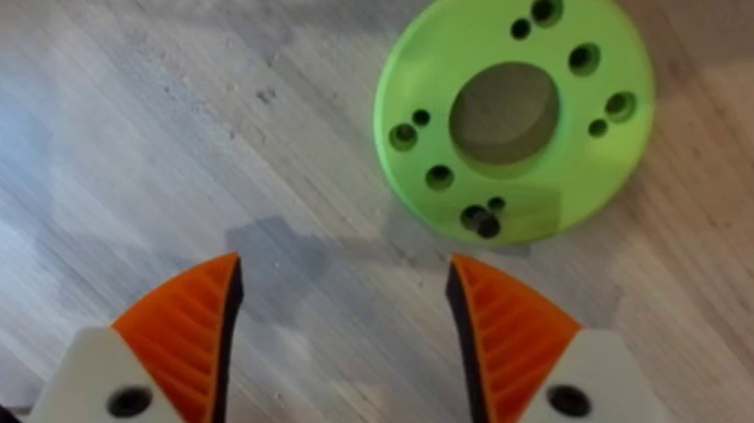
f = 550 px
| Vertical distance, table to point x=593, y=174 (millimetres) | 17 |
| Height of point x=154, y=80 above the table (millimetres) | 0 |
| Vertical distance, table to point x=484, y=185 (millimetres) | 19 |
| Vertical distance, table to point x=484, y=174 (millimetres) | 17 |
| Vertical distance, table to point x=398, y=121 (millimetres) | 21 |
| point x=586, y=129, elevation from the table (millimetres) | 17 |
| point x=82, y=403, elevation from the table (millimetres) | 146 |
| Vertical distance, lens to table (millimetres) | 216 |
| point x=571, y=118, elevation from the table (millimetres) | 18 |
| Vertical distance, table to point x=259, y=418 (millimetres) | 0 |
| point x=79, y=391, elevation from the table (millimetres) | 144 |
